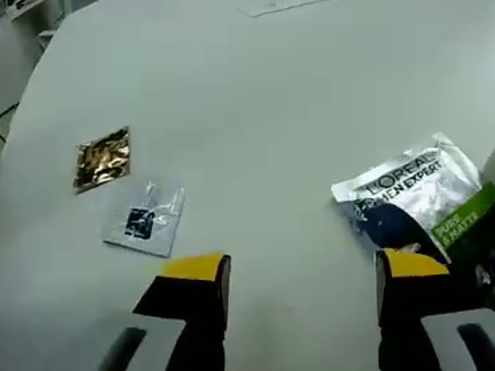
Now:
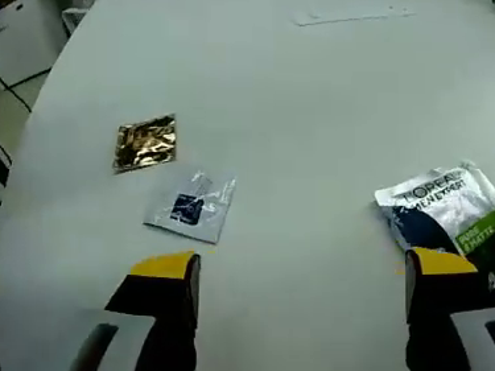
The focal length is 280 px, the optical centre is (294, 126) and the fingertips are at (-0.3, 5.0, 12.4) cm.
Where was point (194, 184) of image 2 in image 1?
[146, 197]
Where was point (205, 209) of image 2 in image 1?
[156, 222]
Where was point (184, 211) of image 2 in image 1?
[137, 226]
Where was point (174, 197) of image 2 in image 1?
[128, 212]
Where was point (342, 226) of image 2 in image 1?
[298, 228]
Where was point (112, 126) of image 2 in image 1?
[75, 145]
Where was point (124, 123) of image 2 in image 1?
[84, 142]
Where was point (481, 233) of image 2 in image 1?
[463, 221]
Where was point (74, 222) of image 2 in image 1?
[44, 245]
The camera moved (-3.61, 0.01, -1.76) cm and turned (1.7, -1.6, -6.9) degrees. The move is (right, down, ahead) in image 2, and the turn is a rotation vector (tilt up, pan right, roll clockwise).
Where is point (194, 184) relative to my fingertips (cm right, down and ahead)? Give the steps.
In image 1: (146, 197)
Lens distortion: too large to triangulate
Estimated depth: about 21.3 cm
Right of the camera: about -8.1 cm
Down from the camera: about 4.7 cm
Offset = (right, down, depth) - fingertips = (-8.1, 4.7, 21.3) - (-0.3, 5.0, 12.4) = (-7.8, -0.3, 8.9) cm
Would closing now pinch that exact spot? no
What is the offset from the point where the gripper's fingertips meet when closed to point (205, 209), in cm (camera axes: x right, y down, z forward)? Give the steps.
In image 1: (156, 222)
Lens distortion: too large to triangulate
Estimated depth: about 19.8 cm
Right of the camera: about -6.8 cm
Down from the camera: about 6.3 cm
Offset = (right, down, depth) - fingertips = (-6.8, 6.3, 19.8) - (-0.3, 5.0, 12.4) = (-6.5, 1.3, 7.4) cm
Would closing now pinch that exact spot? no
